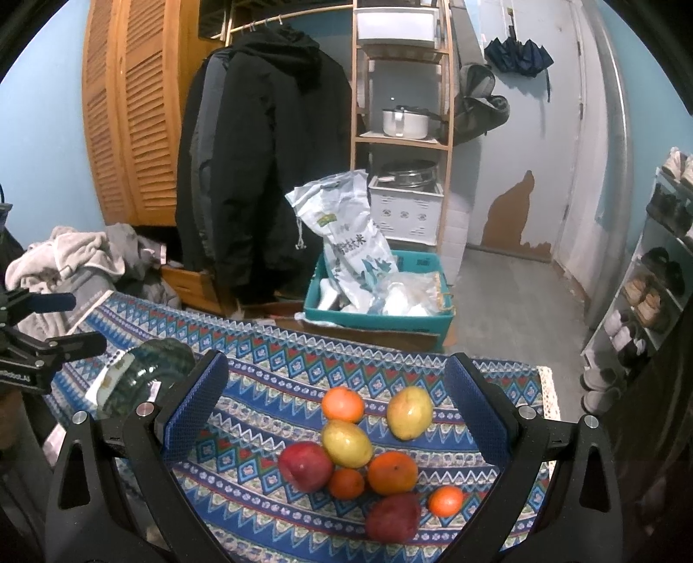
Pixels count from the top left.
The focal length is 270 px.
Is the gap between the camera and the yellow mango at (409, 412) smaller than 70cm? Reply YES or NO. YES
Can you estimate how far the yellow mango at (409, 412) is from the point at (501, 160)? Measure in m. About 1.510m
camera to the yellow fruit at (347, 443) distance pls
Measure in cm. About 29.8cm
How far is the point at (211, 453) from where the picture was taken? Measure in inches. About 11.9in
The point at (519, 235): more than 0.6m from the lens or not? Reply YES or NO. YES
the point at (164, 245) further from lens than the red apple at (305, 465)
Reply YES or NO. YES
